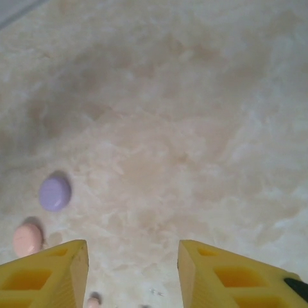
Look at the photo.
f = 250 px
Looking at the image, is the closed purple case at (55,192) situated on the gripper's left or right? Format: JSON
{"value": "left"}
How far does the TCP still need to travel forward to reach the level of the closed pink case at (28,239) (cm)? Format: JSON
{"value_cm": 20.3}
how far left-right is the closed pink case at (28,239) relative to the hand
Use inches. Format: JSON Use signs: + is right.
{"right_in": -5.8}
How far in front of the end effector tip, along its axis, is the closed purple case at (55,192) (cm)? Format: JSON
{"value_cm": 22.3}
